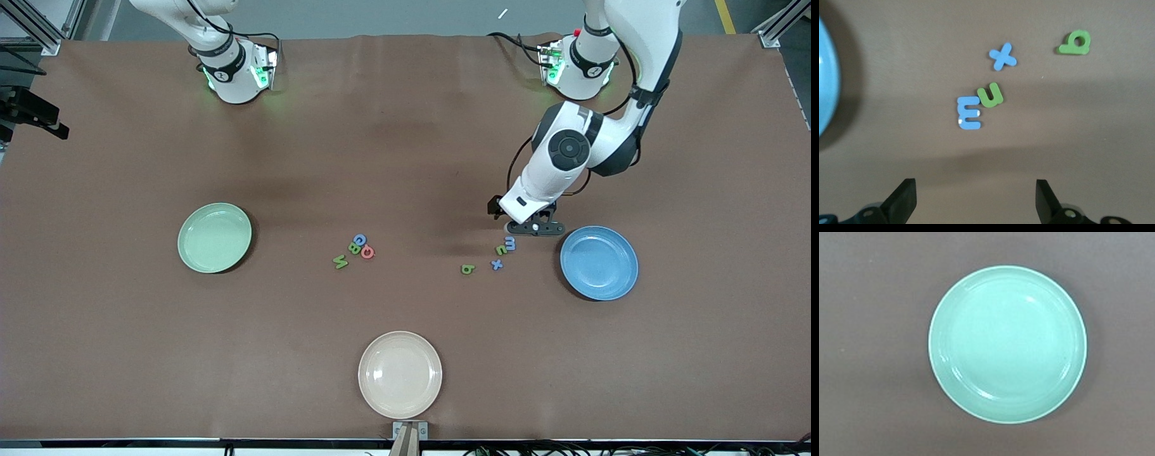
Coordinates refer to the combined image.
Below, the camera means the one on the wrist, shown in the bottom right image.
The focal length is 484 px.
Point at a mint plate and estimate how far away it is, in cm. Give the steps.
Pixel: (1008, 343)
Opposite edges: (928, 345), (1087, 345)
Apparent size = 1087 - 928 = 159 px
Physical size ~ 20.0 cm
Distance from the camera = focal length * physical size / apparent size = 484 * 20.0 / 159 = 60.9 cm
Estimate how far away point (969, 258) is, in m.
0.609
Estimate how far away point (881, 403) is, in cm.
64.5
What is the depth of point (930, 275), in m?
0.614
